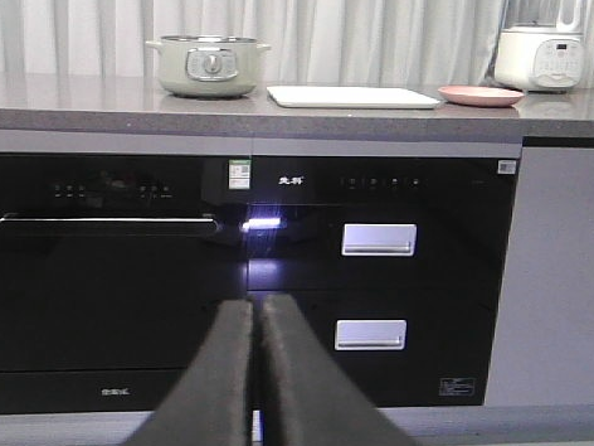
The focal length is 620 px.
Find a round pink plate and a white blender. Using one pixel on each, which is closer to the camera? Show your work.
Round pink plate: at (481, 95), depth ≈ 144.1 cm
White blender: at (543, 25), depth ≈ 177.0 cm
Comparison: 144.1 < 177.0
Closer to the camera: round pink plate
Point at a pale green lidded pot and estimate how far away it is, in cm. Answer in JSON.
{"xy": [208, 66], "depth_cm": 139.0}
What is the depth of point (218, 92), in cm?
142.5
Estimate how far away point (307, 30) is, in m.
1.866
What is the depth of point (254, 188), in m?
1.323
